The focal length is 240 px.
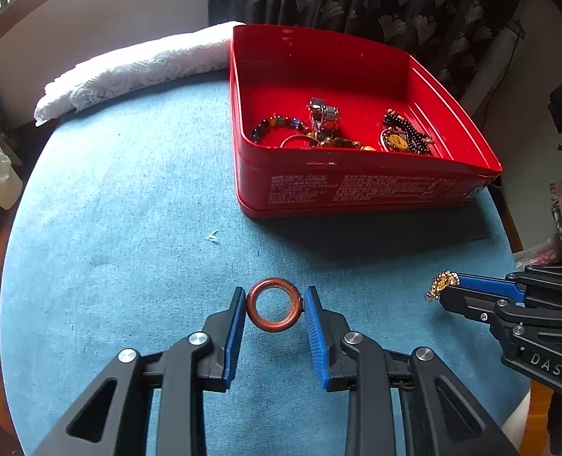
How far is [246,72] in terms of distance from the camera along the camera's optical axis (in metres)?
0.255

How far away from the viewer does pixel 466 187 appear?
17.1cm

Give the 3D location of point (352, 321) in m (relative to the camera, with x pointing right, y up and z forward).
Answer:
(0.048, -0.061, 0.145)

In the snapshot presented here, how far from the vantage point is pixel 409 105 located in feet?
0.917

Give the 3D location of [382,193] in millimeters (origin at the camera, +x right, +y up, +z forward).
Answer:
(73, 25, 159)

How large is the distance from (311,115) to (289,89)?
5.6 centimetres

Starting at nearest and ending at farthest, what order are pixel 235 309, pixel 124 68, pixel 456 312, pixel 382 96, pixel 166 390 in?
pixel 166 390 → pixel 235 309 → pixel 456 312 → pixel 124 68 → pixel 382 96

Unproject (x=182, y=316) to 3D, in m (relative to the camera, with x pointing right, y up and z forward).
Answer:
(-0.060, -0.054, 0.132)

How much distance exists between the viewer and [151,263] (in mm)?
142

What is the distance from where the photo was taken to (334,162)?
0.123 metres

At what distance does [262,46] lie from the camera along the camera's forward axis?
0.760 feet

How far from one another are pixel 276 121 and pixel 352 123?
8.6cm

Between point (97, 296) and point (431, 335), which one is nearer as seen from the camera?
point (97, 296)

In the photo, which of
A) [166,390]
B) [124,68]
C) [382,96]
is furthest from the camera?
[382,96]

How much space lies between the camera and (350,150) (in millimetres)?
116

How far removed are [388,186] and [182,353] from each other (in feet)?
0.504

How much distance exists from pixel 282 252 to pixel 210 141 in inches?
4.64

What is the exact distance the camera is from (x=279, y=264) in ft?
0.511

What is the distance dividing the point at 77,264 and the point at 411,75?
44.0cm

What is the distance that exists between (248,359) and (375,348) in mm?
85

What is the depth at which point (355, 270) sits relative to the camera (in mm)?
162

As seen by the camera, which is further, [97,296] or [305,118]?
[305,118]
